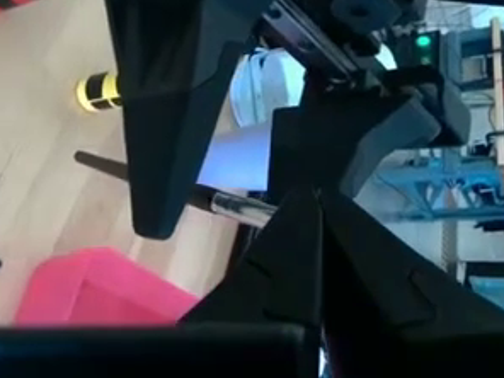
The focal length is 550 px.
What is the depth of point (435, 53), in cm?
377.0
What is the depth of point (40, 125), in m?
0.467
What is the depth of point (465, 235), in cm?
501.0
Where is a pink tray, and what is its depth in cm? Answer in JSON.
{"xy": [75, 285], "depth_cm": 39.9}
